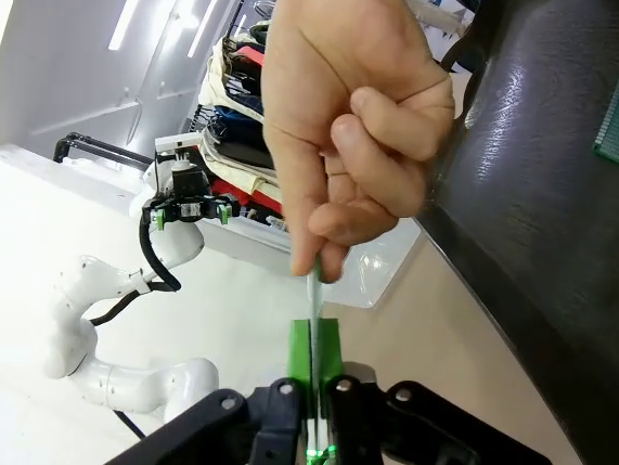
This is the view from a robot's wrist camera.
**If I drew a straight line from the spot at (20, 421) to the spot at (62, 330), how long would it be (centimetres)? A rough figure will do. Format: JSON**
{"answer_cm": 247}

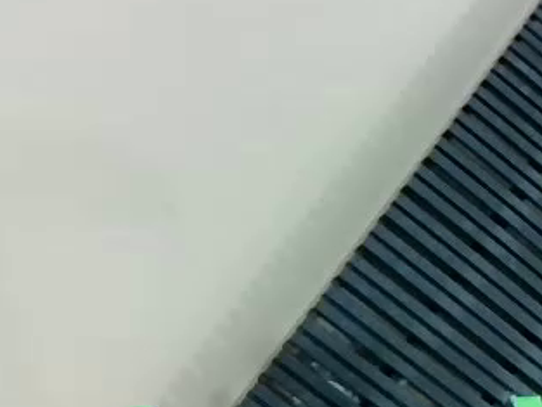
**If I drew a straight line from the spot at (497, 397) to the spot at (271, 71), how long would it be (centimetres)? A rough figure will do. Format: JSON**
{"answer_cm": 17}

